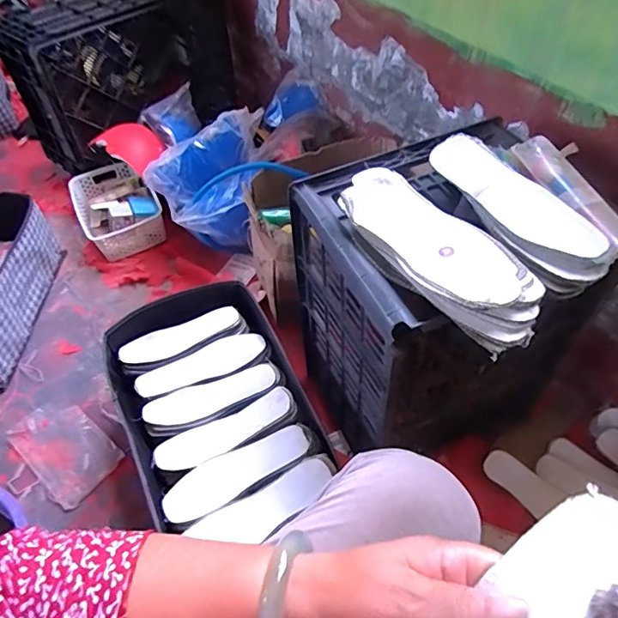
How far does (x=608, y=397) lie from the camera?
891 mm

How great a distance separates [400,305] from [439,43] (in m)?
0.61

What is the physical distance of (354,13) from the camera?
41.19 inches

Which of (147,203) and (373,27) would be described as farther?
(147,203)

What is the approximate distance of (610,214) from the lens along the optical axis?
54.3cm

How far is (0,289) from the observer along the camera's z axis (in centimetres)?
98.6

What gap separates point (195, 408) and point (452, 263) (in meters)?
0.51

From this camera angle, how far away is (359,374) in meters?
0.70

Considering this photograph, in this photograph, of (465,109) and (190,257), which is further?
(190,257)

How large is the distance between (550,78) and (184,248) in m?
0.85

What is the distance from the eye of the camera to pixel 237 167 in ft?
3.49

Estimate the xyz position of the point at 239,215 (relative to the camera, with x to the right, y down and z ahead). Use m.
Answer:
(-0.157, -0.213, 1.116)

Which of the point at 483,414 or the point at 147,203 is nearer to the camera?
the point at 483,414

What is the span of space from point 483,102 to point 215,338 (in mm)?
629

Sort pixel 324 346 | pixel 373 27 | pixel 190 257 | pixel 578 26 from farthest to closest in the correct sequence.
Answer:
pixel 190 257 → pixel 373 27 → pixel 324 346 → pixel 578 26

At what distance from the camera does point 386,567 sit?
25.7cm

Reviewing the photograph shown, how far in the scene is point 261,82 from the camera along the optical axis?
5.331 ft

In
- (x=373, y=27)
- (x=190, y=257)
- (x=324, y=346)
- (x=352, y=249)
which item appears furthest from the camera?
(x=190, y=257)

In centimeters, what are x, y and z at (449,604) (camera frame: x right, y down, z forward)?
(7.0, 14.7, 24.5)

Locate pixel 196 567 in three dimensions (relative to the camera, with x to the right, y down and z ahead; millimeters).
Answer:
(-66, 153, 291)

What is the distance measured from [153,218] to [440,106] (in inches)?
27.99

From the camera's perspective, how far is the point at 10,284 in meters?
1.03

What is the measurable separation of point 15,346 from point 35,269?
19.3 cm
